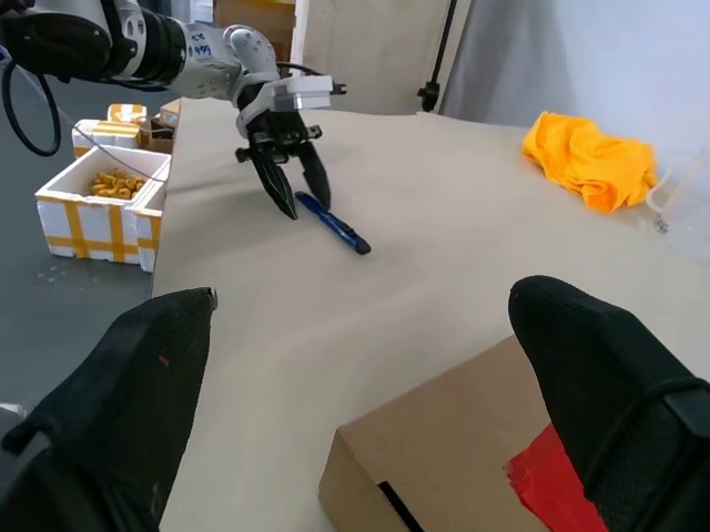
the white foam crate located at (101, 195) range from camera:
151.0 centimeters
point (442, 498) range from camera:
15.9 centimeters
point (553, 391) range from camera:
8.3 centimeters
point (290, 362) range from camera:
28.1 centimeters
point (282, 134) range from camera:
41.4 centimeters
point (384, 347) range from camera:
30.5 centimeters
